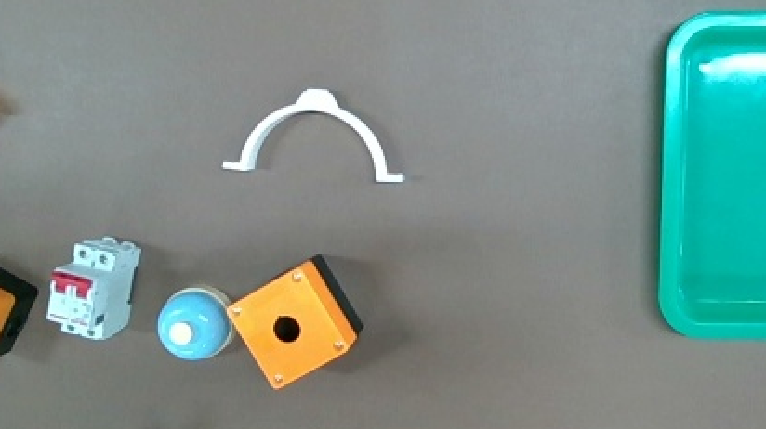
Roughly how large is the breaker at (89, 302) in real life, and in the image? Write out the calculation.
True size ≈ 8.2 cm
Edge pixels: (83, 337), (101, 239)
Size in pixels = √((101 - 83)² + (337 - 239)²) = 100 px
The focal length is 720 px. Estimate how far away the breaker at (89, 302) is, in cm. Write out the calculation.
Distance from the camera = focal length · true size / size in pixels = 720 · 8.2 / 100 = 59.0 cm
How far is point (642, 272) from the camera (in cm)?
61.4
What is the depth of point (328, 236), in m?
0.622
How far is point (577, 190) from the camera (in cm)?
60.7
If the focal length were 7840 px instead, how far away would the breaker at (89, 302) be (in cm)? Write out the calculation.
Distance from the camera = focal length · true size / size in pixels = 7840 · 8.2 / 100 = 642.9 cm
